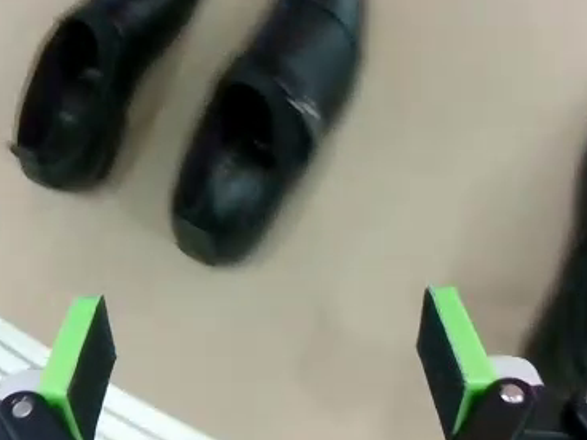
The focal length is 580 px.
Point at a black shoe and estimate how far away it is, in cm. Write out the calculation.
Pixel: (279, 96)
Endpoints: (224, 76), (321, 137)
Span in the image = √((321 - 224)² + (137 - 76)²) = 115 px
Real span ≈ 8.0 cm
Distance = focal length · real span / span in the image = 580 · 8.0 / 115 = 40.3 cm
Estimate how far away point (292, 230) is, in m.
0.452
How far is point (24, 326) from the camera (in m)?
0.454
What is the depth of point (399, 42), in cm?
47.5
